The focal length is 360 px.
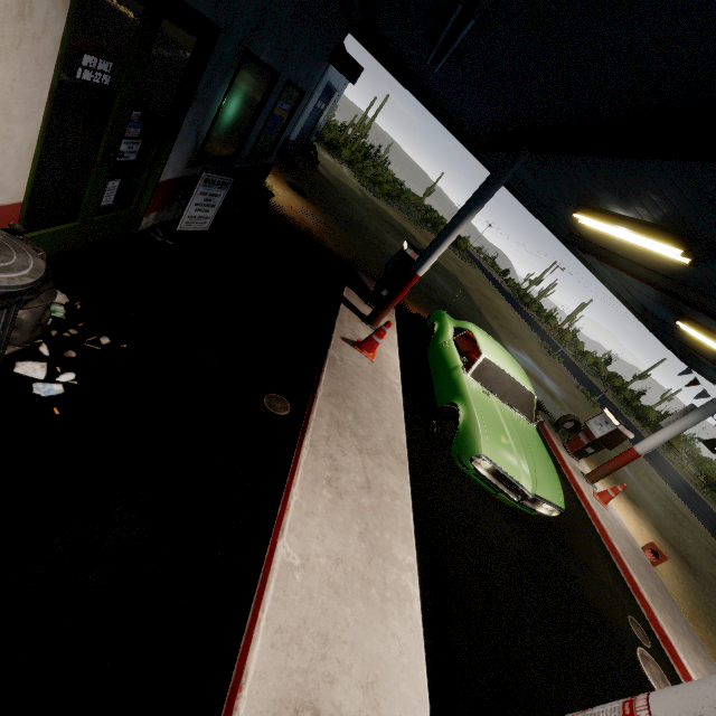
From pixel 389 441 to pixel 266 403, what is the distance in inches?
67.5

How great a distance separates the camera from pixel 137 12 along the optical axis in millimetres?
2754

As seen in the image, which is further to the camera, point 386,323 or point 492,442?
point 386,323

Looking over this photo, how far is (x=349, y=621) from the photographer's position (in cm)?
270

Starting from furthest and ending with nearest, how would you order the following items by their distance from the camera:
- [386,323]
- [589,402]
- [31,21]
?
[589,402] > [386,323] > [31,21]

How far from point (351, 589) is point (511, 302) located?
43991 millimetres

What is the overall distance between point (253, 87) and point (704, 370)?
13.8 meters

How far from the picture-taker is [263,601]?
245 cm

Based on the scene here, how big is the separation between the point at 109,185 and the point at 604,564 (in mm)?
9853

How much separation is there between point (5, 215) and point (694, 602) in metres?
13.8

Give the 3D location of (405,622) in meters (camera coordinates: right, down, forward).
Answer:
(0.40, 2.22, 3.00)

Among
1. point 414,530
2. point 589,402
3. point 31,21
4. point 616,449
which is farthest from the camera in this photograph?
point 589,402

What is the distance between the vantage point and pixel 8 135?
2.32 metres

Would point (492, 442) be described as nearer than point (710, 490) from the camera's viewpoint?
Yes

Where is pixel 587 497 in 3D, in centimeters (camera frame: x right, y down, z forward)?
(541, 328, 843)

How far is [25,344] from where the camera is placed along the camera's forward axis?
2.78m

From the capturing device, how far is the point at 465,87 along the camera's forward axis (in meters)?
6.18

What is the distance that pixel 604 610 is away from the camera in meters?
5.65

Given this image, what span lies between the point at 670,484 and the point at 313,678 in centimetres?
2230

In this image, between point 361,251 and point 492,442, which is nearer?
point 492,442

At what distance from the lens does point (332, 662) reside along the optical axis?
2430 mm

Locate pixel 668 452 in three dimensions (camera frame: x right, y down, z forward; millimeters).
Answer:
(24769, 7542, 28562)

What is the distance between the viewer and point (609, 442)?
9445 mm
